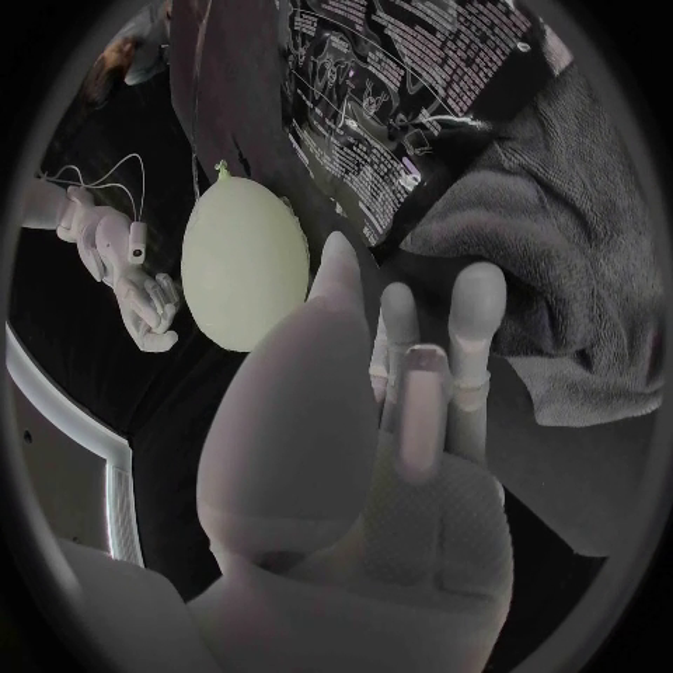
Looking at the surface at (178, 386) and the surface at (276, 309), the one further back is the surface at (178, 386).
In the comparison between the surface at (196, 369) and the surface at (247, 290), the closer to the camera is the surface at (247, 290).
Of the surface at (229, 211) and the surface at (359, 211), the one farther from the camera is the surface at (229, 211).
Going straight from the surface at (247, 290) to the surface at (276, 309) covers 3.5 centimeters.
